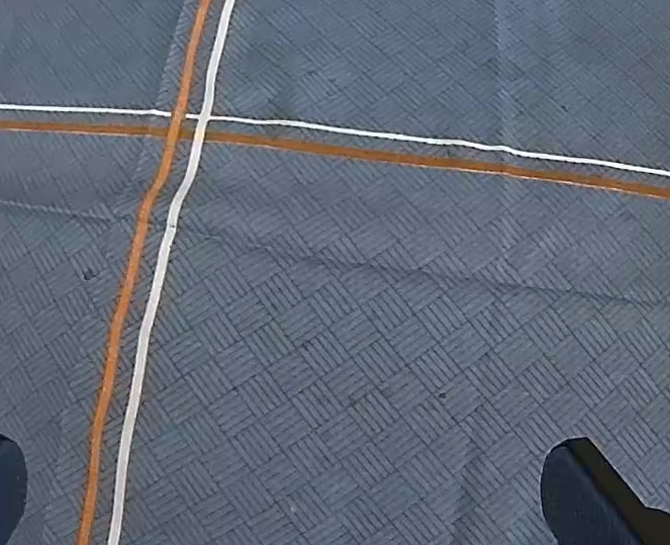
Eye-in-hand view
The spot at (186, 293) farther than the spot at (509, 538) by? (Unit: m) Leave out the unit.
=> 0.026
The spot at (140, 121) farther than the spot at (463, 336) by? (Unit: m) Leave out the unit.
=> 0.027
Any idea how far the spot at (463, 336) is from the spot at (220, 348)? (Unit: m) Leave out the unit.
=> 0.070
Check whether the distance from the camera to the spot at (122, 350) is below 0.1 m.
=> no
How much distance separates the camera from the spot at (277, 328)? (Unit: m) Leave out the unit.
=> 0.178
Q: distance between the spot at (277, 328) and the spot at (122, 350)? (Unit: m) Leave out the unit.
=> 0.047
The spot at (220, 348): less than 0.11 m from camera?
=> no
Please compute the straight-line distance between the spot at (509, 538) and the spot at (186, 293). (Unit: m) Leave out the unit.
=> 0.118
